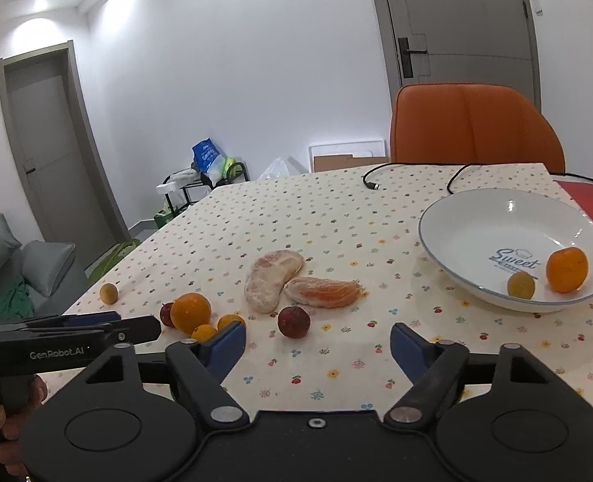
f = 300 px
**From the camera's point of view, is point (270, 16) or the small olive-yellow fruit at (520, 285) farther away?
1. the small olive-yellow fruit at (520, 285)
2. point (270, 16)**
2

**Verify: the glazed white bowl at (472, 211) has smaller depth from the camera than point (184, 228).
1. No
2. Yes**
2

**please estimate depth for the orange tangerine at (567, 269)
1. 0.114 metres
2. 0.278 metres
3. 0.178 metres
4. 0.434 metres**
3

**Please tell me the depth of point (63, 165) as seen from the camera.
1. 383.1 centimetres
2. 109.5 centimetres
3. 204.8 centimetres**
3

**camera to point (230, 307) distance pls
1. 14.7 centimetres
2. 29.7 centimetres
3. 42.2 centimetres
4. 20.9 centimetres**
2

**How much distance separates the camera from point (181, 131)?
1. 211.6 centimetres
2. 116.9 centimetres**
1

